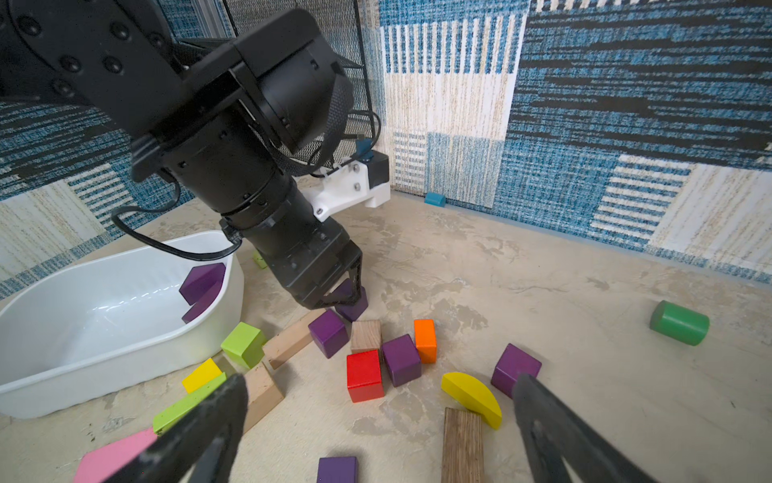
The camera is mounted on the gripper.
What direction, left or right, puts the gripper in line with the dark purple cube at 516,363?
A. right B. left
A
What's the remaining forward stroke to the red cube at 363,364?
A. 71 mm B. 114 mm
B
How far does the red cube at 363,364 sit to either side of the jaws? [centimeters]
left by 1.9 cm
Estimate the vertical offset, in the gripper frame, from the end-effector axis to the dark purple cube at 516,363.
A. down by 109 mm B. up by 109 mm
A
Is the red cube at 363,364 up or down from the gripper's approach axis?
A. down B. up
A
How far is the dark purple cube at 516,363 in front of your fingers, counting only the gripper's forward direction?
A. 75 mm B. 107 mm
B
